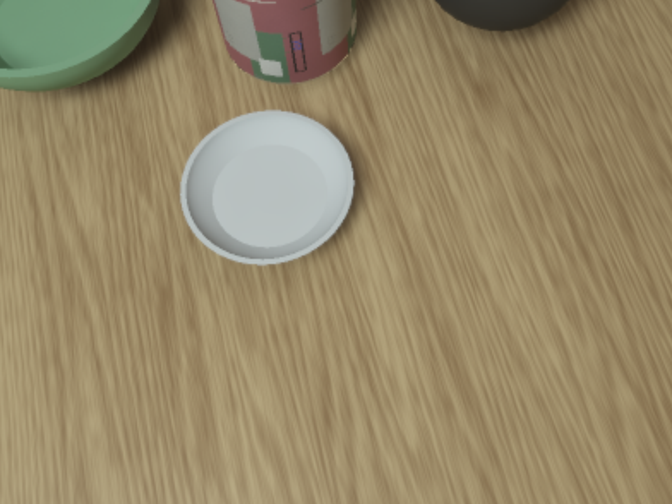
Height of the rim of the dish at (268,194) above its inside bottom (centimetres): 0.8 cm
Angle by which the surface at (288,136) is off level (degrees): 40°
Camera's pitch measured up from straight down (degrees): 23°
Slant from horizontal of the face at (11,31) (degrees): 0°
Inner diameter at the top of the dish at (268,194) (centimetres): 5.7 cm
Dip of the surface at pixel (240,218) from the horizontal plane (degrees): 0°
